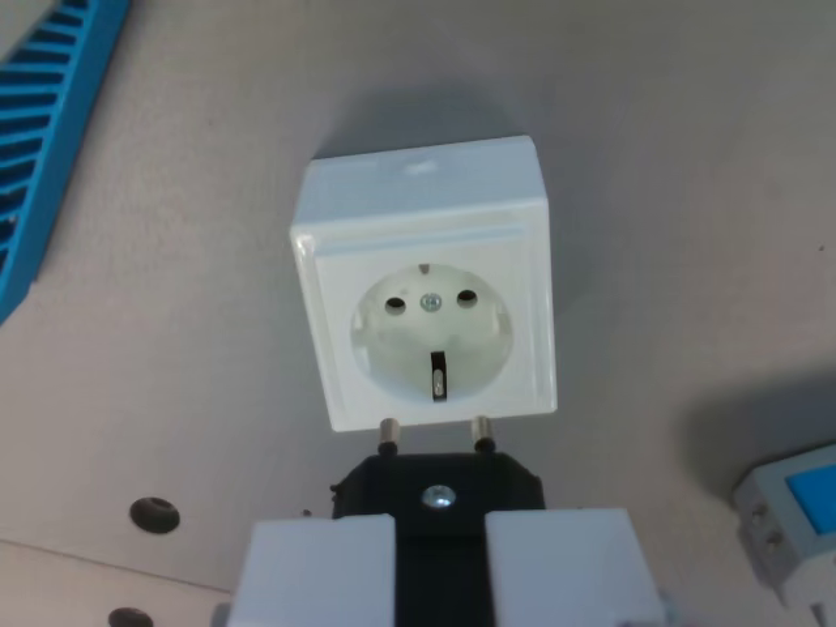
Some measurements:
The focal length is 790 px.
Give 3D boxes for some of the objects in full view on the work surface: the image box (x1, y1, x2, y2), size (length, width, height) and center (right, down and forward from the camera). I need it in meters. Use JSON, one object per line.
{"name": "white power socket", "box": [291, 137, 556, 431], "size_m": [0.061, 0.060, 0.051], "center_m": [0.003, -0.010, 0.215]}

